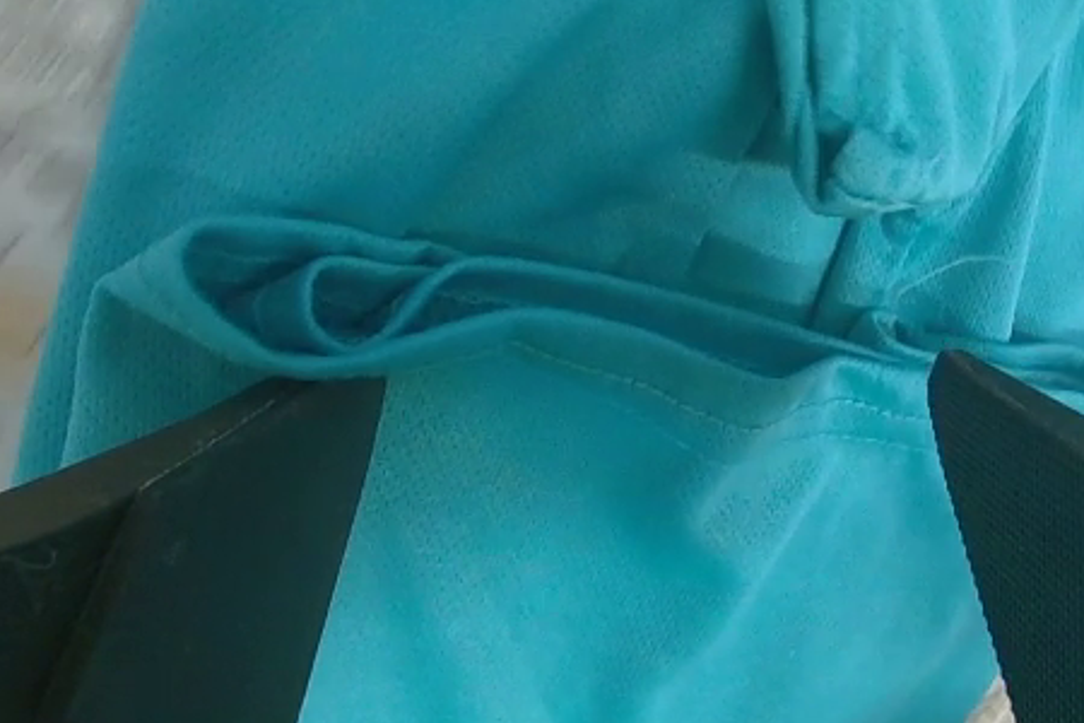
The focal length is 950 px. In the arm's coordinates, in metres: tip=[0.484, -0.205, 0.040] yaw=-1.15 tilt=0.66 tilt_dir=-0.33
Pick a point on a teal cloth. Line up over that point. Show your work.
Teal cloth: pixel (651, 54)
Spot straight below the gripper: (603, 326)
Offset right in the picture: about 0.011 m
Offset up in the picture: about 0.045 m
Picture right, in the arm's axes = (cos(yaw), sin(yaw)) = (cos(-1.15), sin(-1.15)) = (0.408, -0.913)
Picture up, in the arm's axes = (-sin(yaw), cos(yaw)) = (0.913, 0.408)
Move = offset right * picture right + offset up * picture up = 0.011 * (0.408, -0.913) + 0.045 * (0.913, 0.408) = (0.046, 0.008) m
New position = tip + move = (0.484, -0.205) + (0.046, 0.008) = (0.530, -0.197) m
Length of the move = sqrt(0.046^2 + 0.008^2) = 0.047 m
Already lined up (within 0.02 m)? 0.047 >= 0.02, so no
